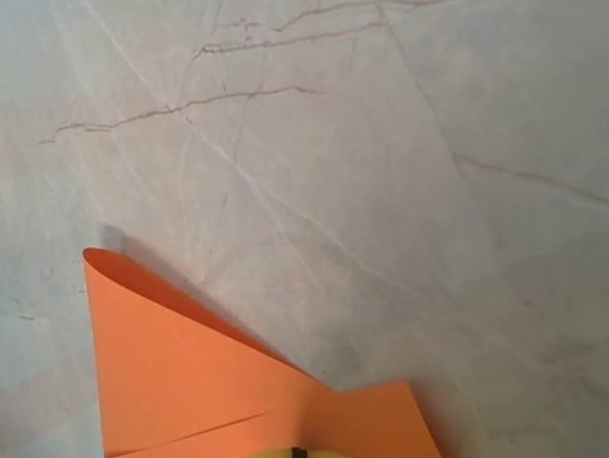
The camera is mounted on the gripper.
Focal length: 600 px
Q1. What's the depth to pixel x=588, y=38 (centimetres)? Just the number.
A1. 5.3

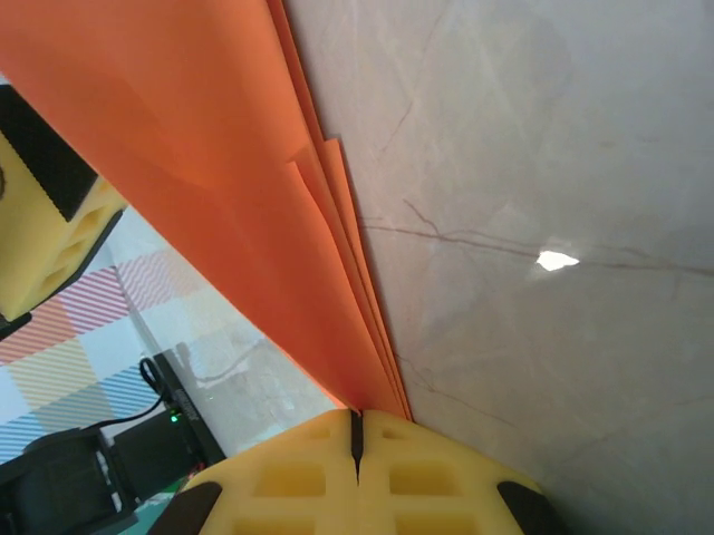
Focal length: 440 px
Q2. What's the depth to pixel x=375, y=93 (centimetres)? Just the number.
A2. 6.1

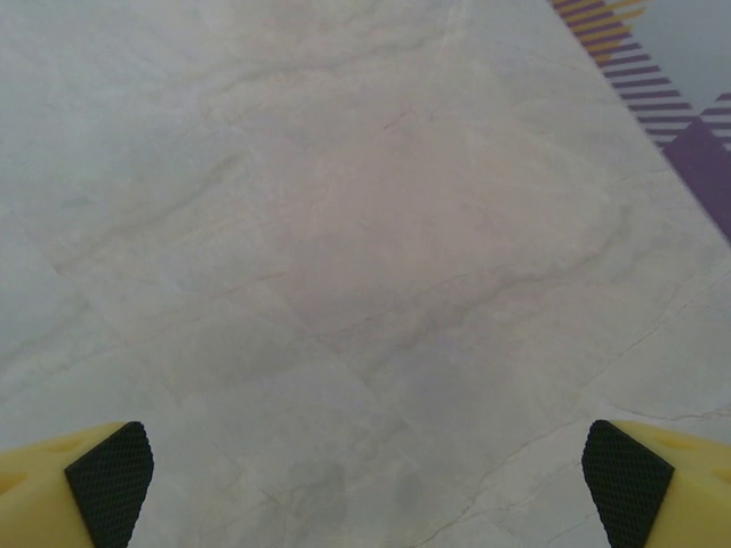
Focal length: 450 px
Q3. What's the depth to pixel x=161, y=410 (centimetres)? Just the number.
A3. 17.1

